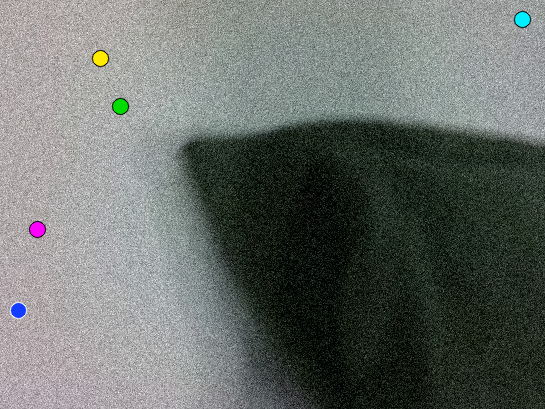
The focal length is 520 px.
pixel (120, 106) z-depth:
7 inches.
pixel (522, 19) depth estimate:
12 inches.
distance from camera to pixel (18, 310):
6 inches.
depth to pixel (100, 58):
7 inches.
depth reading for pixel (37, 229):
6 inches.
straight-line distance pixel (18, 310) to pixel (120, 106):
3 inches.
